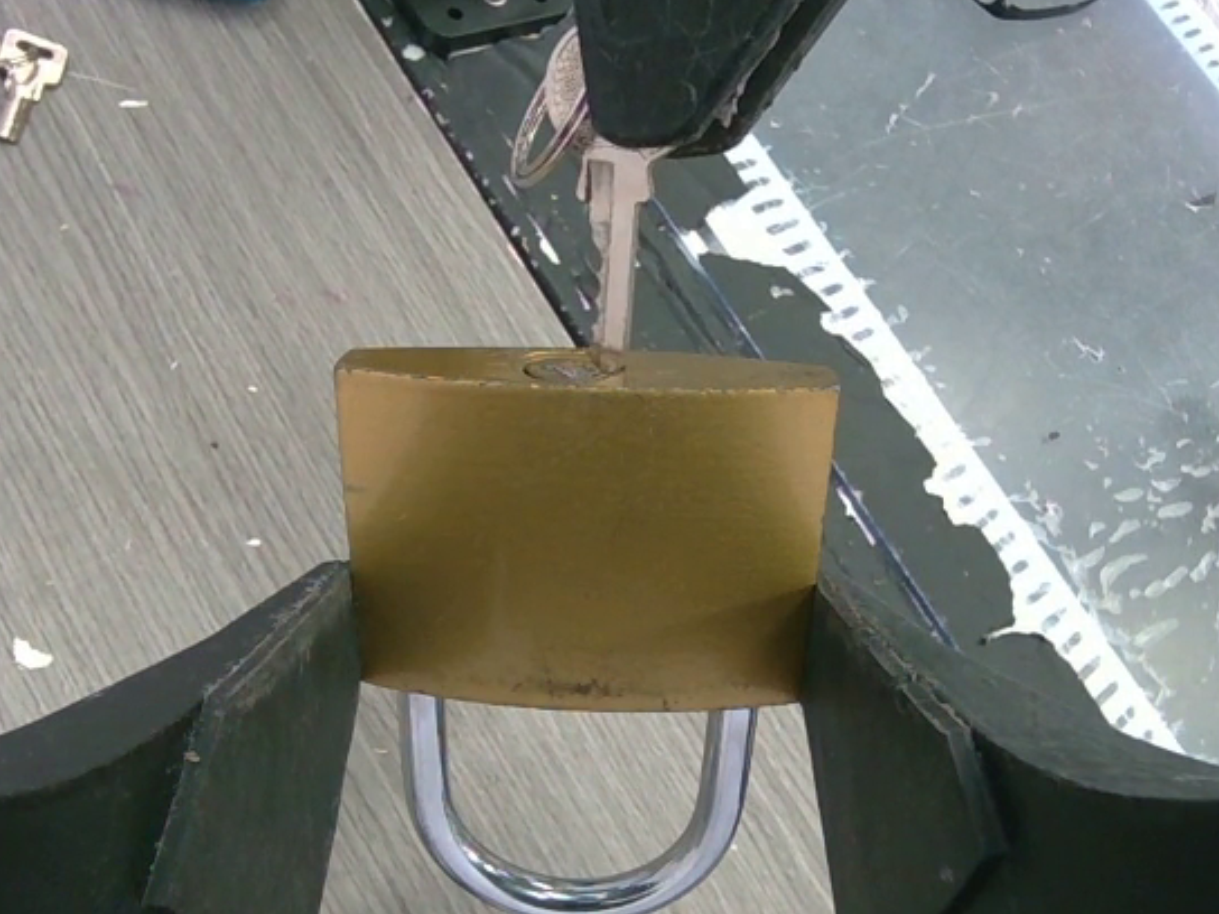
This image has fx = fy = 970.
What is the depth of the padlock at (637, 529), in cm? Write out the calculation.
Real span ~ 6.5 cm
Edge pixels: (348, 529), (821, 529)
Span in the image = 821 - 348 = 473 px
Distance from the camera = focal length * real span / span in the image = 970 * 6.5 / 473 = 13.3 cm
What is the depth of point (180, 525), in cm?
27.4
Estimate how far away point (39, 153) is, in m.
0.302
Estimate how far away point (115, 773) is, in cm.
7.2
